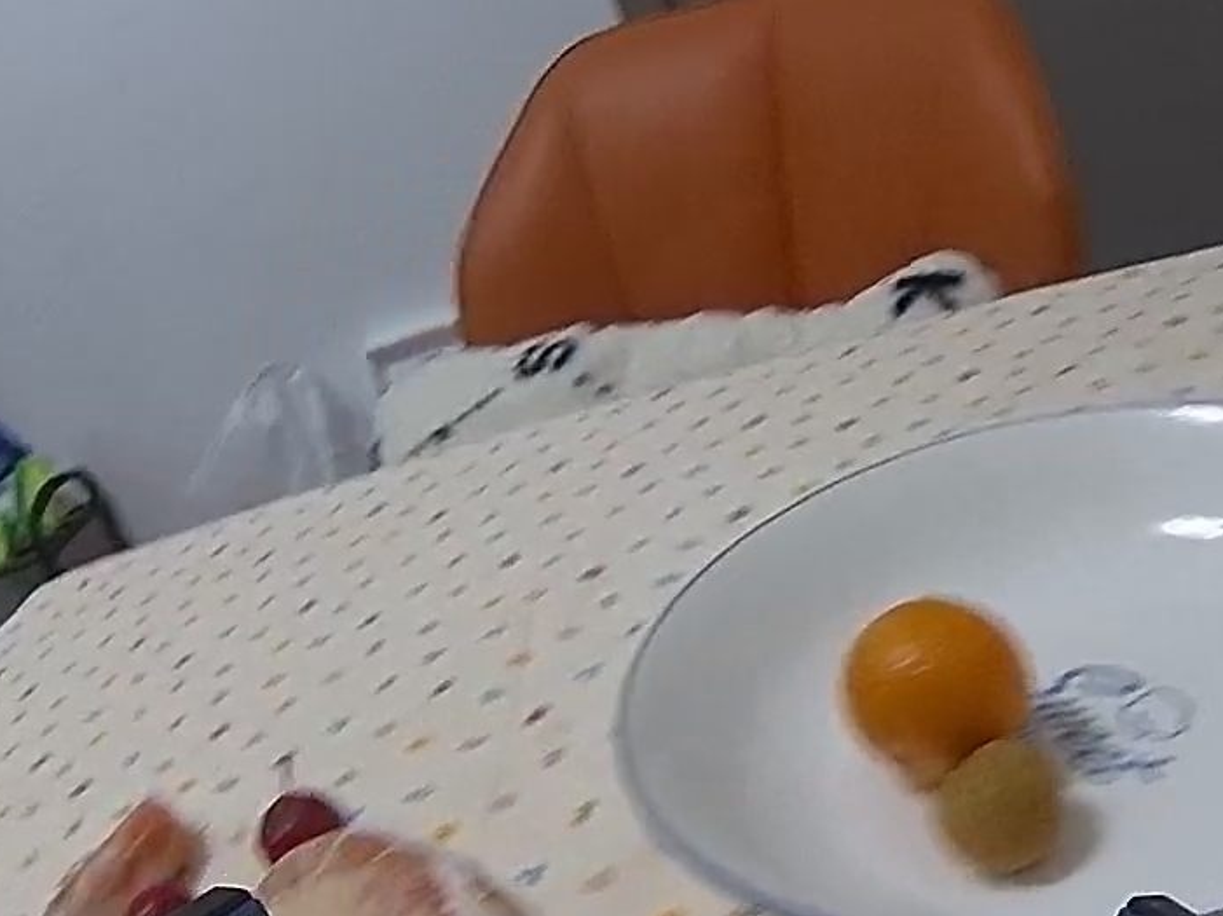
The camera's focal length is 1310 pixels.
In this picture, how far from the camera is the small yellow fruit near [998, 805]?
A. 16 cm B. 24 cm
B.
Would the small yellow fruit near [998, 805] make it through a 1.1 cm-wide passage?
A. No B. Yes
A.
